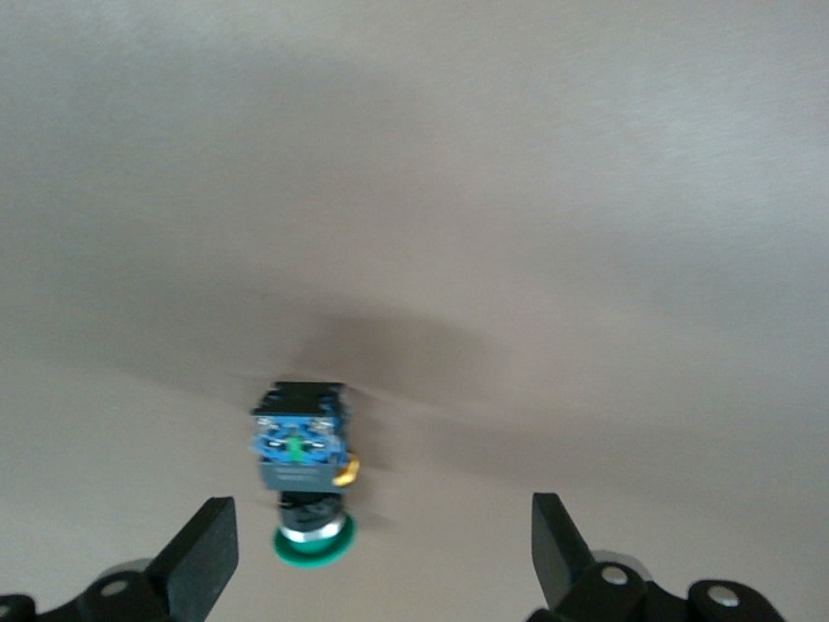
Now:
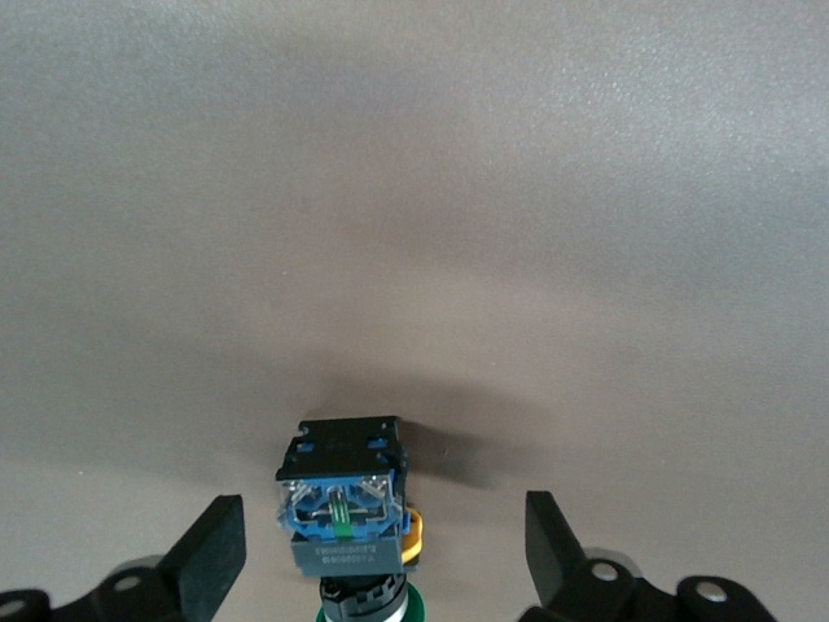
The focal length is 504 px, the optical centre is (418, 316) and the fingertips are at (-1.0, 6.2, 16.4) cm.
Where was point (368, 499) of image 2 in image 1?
[315, 435]
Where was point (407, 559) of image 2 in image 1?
[342, 483]
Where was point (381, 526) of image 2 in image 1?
[322, 455]
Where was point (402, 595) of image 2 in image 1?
[337, 513]
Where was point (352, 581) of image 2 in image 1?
[301, 495]
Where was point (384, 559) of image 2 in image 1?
[323, 480]
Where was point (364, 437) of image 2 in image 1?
[317, 394]
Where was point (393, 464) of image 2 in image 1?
[336, 413]
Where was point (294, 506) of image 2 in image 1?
[262, 435]
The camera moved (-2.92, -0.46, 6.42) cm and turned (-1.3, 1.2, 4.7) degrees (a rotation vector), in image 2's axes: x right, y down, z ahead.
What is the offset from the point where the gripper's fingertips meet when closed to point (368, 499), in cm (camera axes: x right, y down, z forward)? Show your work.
Same point in image 1: (315, 435)
Lens distortion: small
Without the rotation = (315, 435) rotated by (1.3, -1.2, -4.7) degrees = (314, 432)
Shift in y = 432 - 499 = -67 px
Pixels from centre = 432 - 316 = 116 px
Depth = (focal length * move down - pixels from centre * move ahead) / shift = (504 * (-0.46) - 116 * 6.42) / (-67) = (-231.84 - 744.72) / (-67) = -976.56 / (-67) = 14.6 cm
Right of the camera = (x - centre x) * depth / focal length = (368 - 418) * 14.6 / 504 = -1.4 cm
Down from the camera = (y - centre y) * depth / focal length = (499 - 316) * 14.6 / 504 = 5.3 cm
From the fingertips = (right, down, depth) - fingertips = (-1.4, 5.3, 14.6) - (-1.0, 6.2, 16.4) = (-0.4, -0.9, -1.8) cm
Would the fingertips close on that exact spot? maybe
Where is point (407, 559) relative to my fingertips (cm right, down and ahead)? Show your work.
Same point in image 1: (342, 483)
Lens distortion: small
Without the rotation = (342, 483) rotated by (1.3, -1.2, -4.7) degrees = (345, 477)
Shift in y = 477 - 559 = -82 px
Pixels from centre = 477 - 316 = 161 px
Depth = (focal length * move down - pixels from centre * move ahead) / shift = (504 * (-0.46) - 161 * 6.42) / (-82) = (-231.84 - 1033.62) / (-82) = -1265.46 / (-82) = 15.4 cm
Right of the camera = (x - centre x) * depth / focal length = (407 - 418) * 15.4 / 504 = -0.3 cm
Down from the camera = (y - centre y) * depth / focal length = (559 - 316) * 15.4 / 504 = 7.4 cm
From the fingertips = (right, down, depth) - fingertips = (-0.3, 7.4, 15.4) - (-1.0, 6.2, 16.4) = (0.7, 1.2, -1.0) cm
Would the fingertips close on that exact spot? maybe
